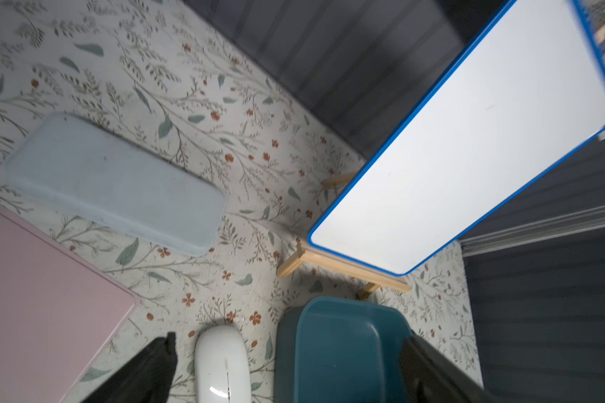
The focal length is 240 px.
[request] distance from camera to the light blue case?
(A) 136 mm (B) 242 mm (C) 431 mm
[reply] B
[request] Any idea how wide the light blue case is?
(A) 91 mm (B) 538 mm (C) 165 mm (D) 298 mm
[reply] A
